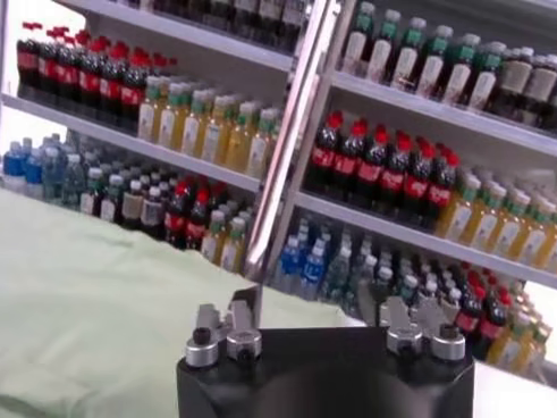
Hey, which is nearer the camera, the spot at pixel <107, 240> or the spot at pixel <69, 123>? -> Of the spot at pixel <107, 240> and the spot at pixel <69, 123>, nearest the camera position is the spot at pixel <107, 240>.
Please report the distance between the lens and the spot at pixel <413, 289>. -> Measured from the camera, the spot at pixel <413, 289> is 1.105 m away.
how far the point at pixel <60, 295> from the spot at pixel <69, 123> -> A string stretched from the point at pixel <60, 295> to the spot at pixel <69, 123> would measure 1.047 m.
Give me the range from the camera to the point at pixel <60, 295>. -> The camera sees the point at pixel <60, 295> at a depth of 0.335 m.
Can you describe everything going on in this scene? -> Rows of bottled drinks with dark, yellow and clear contents fill several shelves, and the view is tilted. A pale green cloth-like surface spreads across the lower left. A black gripper with metal fittings sticks up from the bottom edge.
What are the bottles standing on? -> Light grey shelves
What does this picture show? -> It shows a robot gripper in front of shelves stocked with many bottled drinks, with a pale green cloth-like surface at the lower left.
